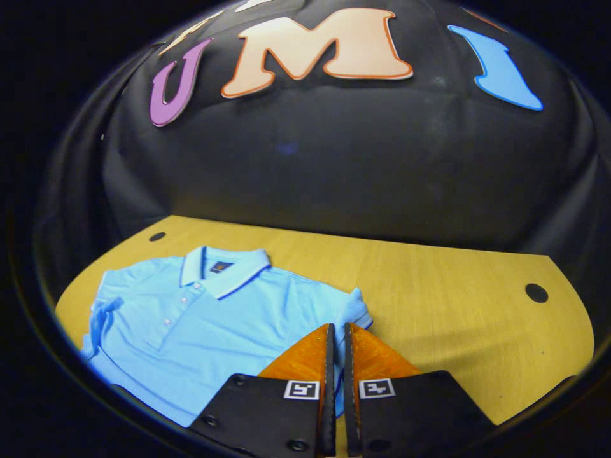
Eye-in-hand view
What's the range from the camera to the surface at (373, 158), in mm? 321 mm
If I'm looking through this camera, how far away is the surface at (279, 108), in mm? 323 mm
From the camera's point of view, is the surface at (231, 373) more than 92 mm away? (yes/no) Yes
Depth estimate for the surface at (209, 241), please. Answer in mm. 454 mm
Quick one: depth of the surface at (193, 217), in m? 0.574 m
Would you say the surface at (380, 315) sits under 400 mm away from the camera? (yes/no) Yes
